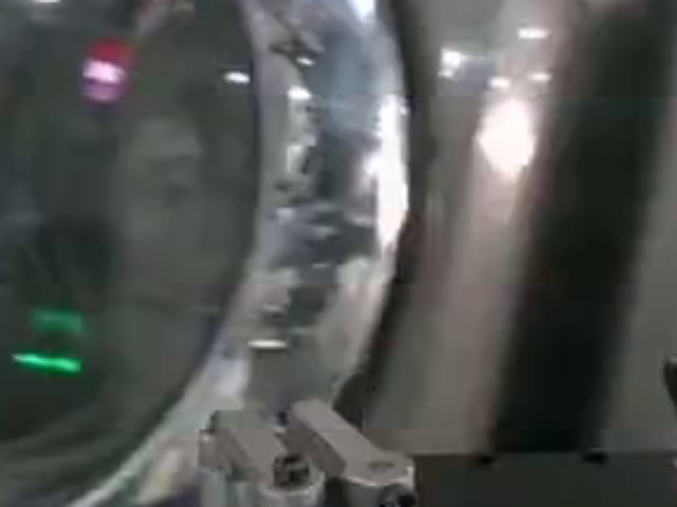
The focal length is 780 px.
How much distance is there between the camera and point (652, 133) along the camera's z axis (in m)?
0.368

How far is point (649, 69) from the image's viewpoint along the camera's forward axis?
1.191ft

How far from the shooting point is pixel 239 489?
0.492 feet

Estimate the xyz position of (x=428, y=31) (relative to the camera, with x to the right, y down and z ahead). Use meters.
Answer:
(0.045, -0.112, 0.387)

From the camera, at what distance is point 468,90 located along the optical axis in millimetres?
387

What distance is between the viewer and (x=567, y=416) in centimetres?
39.4

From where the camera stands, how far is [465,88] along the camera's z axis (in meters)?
0.387

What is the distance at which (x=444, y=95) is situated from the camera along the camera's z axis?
1.279 feet

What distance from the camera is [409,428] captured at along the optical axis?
0.409 metres

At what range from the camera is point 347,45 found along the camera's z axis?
389mm

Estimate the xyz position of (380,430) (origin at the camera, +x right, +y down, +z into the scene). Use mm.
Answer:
(23, 90, 410)

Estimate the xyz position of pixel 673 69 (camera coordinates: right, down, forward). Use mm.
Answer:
(164, -90, 359)
